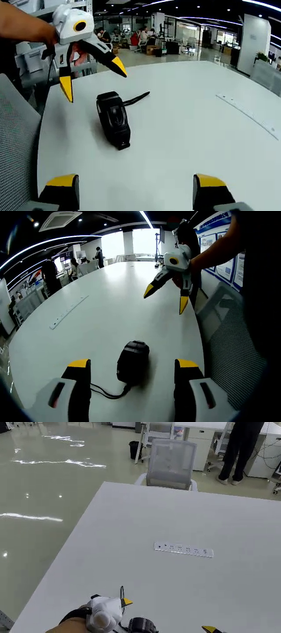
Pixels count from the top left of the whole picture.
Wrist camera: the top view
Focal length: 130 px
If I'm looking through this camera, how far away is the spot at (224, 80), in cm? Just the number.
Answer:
60.2
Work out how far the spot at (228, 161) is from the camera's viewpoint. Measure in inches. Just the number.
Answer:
7.9
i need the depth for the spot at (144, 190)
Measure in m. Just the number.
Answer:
0.167
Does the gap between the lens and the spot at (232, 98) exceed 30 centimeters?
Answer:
Yes
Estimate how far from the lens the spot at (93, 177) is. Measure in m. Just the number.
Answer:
0.182
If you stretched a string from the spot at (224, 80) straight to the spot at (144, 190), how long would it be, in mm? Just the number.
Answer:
676
